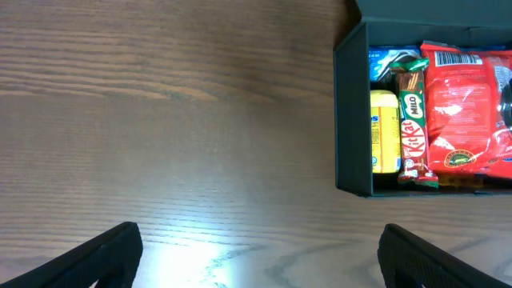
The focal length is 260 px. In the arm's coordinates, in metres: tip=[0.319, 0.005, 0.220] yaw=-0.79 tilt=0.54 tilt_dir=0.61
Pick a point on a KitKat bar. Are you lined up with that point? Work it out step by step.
KitKat bar: at (412, 132)
Spot straight below the gripper: (237, 185)
Error right in the image: about 0.186 m
Error up in the image: about 0.063 m
Image right, in the arm's axes = (cos(yaw), sin(yaw)) = (cos(-0.79), sin(-0.79)) = (0.704, -0.710)
Image up, in the arm's axes = (-sin(yaw), cos(yaw)) = (0.710, 0.704)
Move = error right * image right + error up * image up = 0.186 * (0.704, -0.710) + 0.063 * (0.710, 0.704) = (0.176, -0.088) m
Goal = tip + move = (0.319, 0.005) + (0.176, -0.088) = (0.495, -0.083) m
Distance to move = sqrt(0.176^2 + (-0.088)^2) = 0.197 m
Lined up (within 0.02 m)? 0.197 >= 0.02, so no
